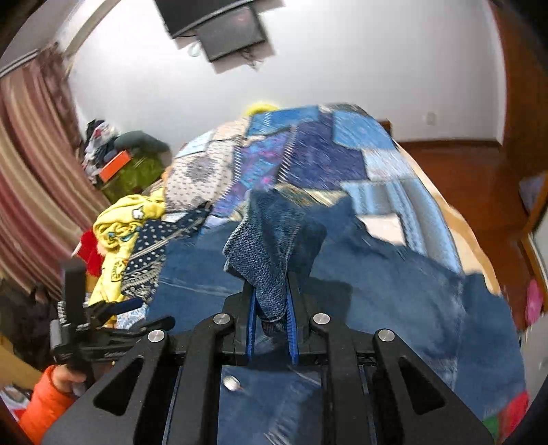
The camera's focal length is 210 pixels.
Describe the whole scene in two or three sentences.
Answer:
A black gripper reaches over a bed and holds a bunched-up piece of dark blue fabric. The bed is covered with a patchwork spread in blues and pale tones, with more dark blue cloth lying on top. Around it are a white wall, a striped curtain on the left and a reddish-brown floor on the right.
How far away from the viewer does pixel (106,120) sit in inches?
Answer:
Around 54.3 inches.
How far is pixel (238,99) from me, looking through this camera in inches?
Answer:
Around 49.8 inches.
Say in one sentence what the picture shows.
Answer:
The picture shows a black gripper lifting dark blue fabric above a bed with a patchwork cover in a bedroom.
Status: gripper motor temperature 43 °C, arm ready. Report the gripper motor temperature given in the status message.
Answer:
The gripper motor temperature is 43 °C.
What's the range from the camera to the patchwork bedspread seen at (328,154) in inches?
Answer:
Around 20.5 inches.
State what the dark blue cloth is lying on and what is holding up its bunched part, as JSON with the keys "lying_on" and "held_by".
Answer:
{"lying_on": "bed with patchwork cover", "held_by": "black gripper"}
